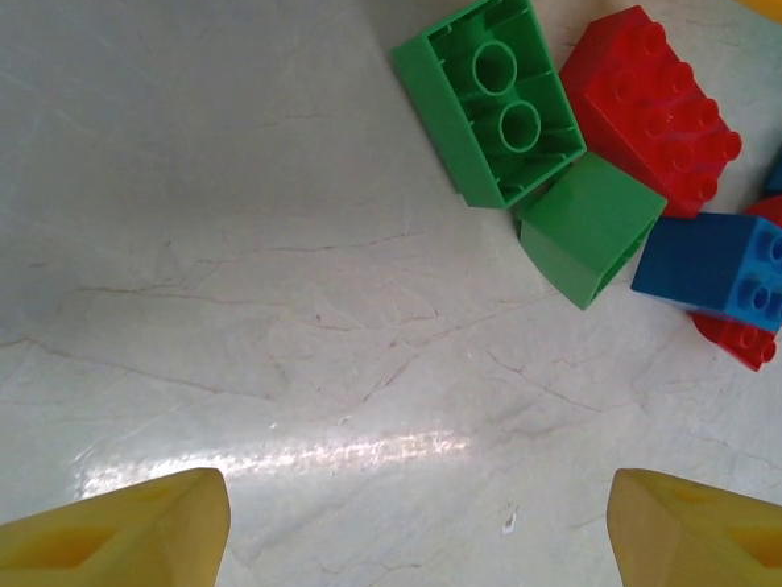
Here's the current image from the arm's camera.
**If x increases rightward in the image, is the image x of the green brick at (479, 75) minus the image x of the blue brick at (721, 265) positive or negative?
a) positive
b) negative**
b)

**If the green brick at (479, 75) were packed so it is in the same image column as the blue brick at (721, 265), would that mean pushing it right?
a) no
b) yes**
b)

